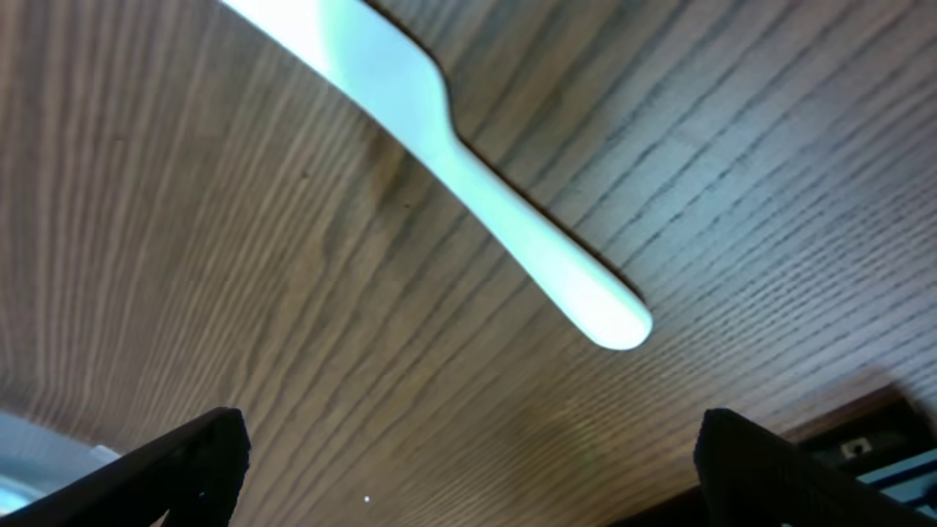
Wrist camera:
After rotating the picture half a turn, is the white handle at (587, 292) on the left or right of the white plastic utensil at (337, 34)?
left

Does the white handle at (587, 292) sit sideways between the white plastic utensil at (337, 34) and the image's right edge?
yes

